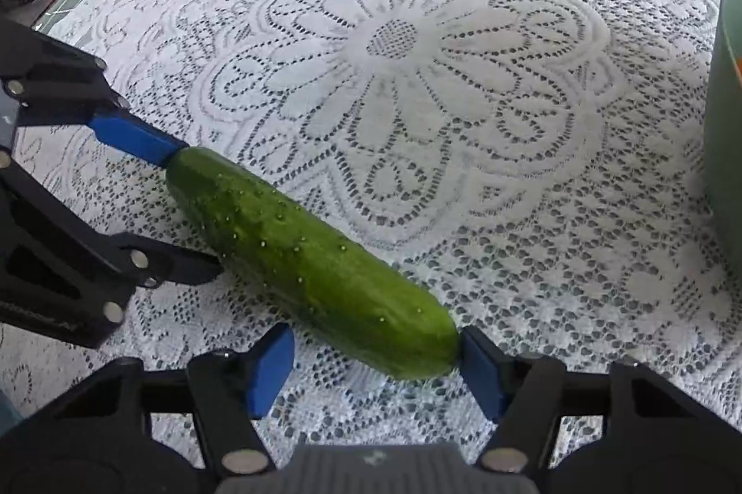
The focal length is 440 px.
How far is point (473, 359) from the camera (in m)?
0.12
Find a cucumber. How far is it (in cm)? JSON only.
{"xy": [387, 322], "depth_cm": 12.9}
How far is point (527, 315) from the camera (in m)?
0.17
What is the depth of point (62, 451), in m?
0.05
